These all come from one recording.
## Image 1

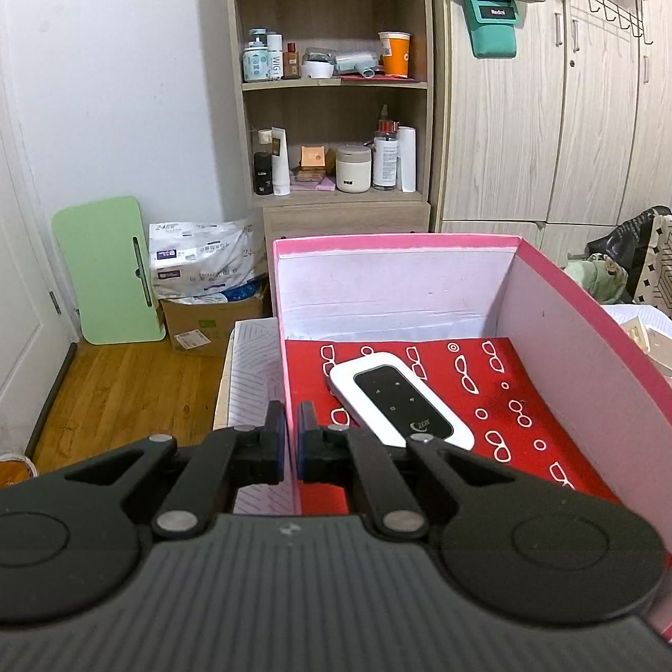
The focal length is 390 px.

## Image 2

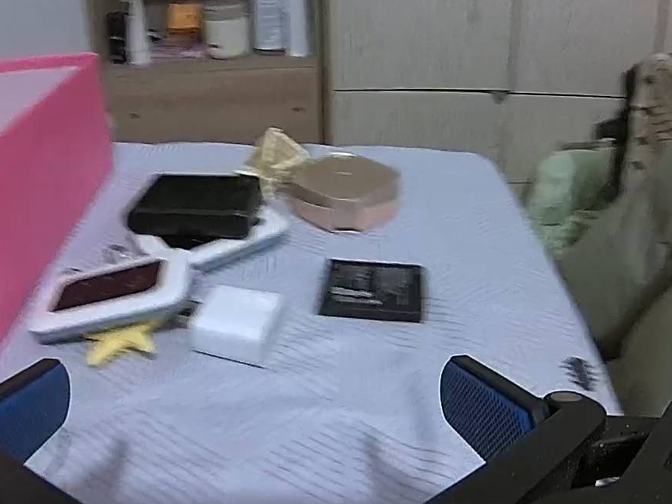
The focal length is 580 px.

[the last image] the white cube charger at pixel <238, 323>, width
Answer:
4.7 cm.
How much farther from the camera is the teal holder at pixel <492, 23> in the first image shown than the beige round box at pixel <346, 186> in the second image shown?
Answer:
18.8 cm.
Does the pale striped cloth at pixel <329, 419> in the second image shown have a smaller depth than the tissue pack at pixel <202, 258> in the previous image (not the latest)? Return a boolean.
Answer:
True
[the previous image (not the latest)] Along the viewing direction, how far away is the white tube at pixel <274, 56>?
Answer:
80.1 cm.
